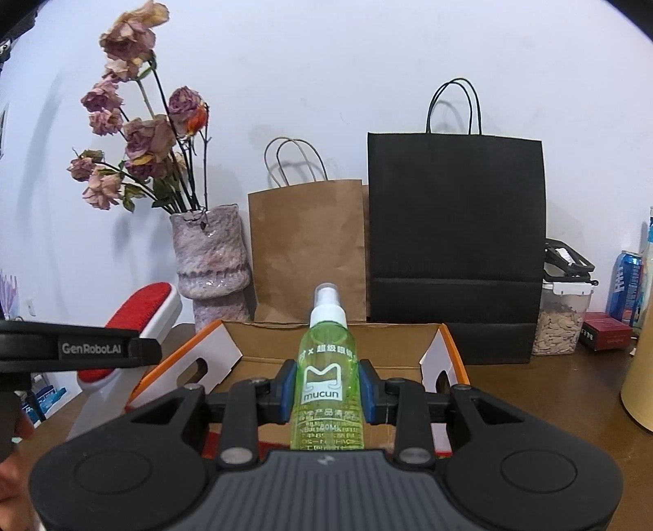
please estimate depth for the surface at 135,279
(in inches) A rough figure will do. Estimated at 26 in.
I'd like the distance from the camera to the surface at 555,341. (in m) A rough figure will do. Estimated at 0.37 m.
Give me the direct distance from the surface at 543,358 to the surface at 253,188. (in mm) ~577 mm
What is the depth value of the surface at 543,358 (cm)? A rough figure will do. I'd estimate 38 cm.
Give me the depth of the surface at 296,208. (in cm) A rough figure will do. 46 cm, roughly.
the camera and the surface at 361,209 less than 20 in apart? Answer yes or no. yes
